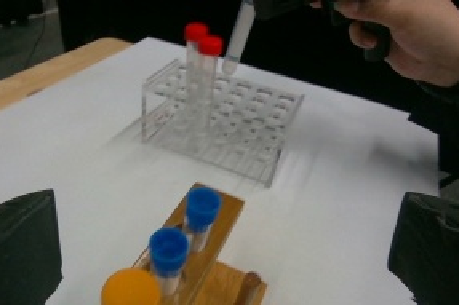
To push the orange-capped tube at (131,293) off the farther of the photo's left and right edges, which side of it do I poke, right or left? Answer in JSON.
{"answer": "left"}

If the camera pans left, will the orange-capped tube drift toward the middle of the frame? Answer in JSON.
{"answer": "yes"}

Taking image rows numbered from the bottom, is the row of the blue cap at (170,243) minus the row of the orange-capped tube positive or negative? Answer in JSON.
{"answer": "positive"}

